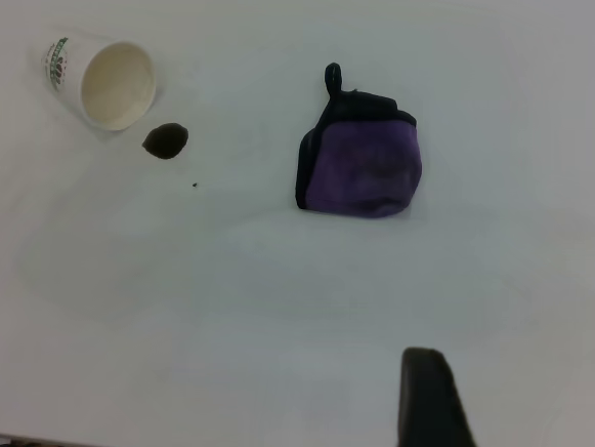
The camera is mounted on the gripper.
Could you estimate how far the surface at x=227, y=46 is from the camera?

Approx. 67.6 cm

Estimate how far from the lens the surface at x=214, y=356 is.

Approx. 50.1 cm

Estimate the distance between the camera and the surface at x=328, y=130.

Approx. 58.4 cm

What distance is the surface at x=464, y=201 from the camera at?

Approx. 55.4 cm

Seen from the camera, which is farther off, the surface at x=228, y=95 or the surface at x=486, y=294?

The surface at x=228, y=95

